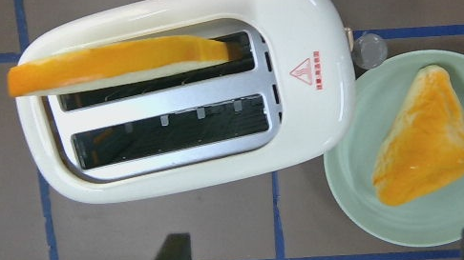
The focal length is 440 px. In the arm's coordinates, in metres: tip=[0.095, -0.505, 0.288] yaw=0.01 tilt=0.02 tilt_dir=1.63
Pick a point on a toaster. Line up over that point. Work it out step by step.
Toaster: at (262, 112)
Where the gripper would land: (309, 148)
Error right in the picture: about -0.032 m
Error up in the picture: about 0.021 m
Picture right, in the arm's axes = (cos(yaw), sin(yaw)) = (cos(0.01), sin(0.01)) = (1.000, 0.010)
Picture up, in the arm's axes = (-sin(yaw), cos(yaw)) = (-0.010, 1.000)
Move = error right * picture right + error up * picture up = -0.032 * (1.000, 0.010) + 0.021 * (-0.010, 1.000) = (-0.032, 0.021) m
Target = tip + move = (0.095, -0.505) + (-0.032, 0.021) = (0.063, -0.484) m
Distance to move = sqrt((-0.032)^2 + 0.021^2) = 0.038 m
Already lined up (within 0.02 m)? 0.038 >= 0.02, so no
